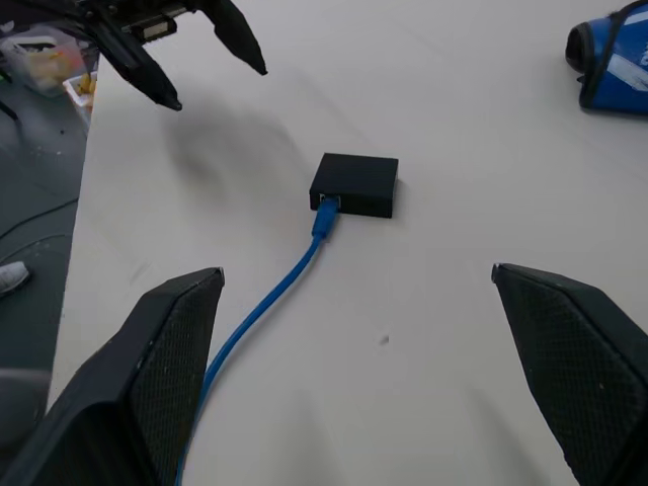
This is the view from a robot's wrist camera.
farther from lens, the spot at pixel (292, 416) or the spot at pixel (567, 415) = spot at pixel (292, 416)
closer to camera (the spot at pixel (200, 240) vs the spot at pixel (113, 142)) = spot at pixel (200, 240)
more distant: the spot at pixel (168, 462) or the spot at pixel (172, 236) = spot at pixel (172, 236)
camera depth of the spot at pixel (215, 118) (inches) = 14
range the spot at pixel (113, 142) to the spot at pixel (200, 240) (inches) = 6
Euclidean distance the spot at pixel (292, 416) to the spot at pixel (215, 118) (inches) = 11
